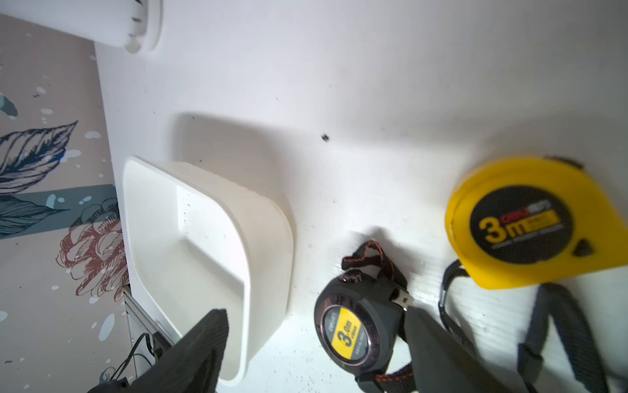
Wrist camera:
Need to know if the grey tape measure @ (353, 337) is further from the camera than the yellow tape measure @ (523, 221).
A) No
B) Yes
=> B
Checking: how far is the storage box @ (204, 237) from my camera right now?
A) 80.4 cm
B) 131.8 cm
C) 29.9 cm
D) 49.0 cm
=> C
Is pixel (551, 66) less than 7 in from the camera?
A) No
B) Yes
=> B
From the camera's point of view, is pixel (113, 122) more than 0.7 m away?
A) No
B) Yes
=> A
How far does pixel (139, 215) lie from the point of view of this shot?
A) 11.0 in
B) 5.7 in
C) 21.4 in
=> A
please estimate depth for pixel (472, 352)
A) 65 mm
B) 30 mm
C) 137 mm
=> C
